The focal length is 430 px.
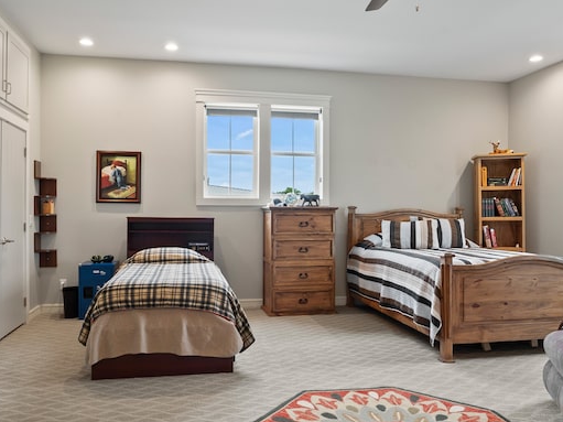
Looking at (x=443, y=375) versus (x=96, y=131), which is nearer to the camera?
(x=443, y=375)

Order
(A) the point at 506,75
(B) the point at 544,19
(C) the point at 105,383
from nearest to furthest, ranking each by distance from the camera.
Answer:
(C) the point at 105,383 → (B) the point at 544,19 → (A) the point at 506,75

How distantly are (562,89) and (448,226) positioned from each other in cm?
208

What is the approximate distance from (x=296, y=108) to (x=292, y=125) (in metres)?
0.21

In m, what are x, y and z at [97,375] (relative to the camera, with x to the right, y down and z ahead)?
(-1.26, 1.12, 2.89)

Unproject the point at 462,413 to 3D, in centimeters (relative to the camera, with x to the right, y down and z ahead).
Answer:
(102, 114, 249)

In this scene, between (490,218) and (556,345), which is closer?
(556,345)

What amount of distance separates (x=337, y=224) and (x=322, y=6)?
261 cm

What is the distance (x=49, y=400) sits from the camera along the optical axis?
254 centimetres

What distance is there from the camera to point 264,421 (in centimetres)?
235

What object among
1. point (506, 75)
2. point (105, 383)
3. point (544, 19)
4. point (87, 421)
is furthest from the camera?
point (506, 75)

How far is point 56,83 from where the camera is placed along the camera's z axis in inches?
192

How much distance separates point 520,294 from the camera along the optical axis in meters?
3.61

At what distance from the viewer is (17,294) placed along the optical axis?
4122 mm

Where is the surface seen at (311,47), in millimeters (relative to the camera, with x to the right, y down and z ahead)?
(320, -1782, 4798)

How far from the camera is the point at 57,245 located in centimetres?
485

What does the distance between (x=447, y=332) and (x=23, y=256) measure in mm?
4044

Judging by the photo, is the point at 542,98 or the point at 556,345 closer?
the point at 556,345

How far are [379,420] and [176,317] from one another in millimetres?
1441

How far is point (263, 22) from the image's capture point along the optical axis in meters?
4.13

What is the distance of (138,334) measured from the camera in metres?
2.89

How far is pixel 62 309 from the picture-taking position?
15.9 ft

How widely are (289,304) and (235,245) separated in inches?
38.7
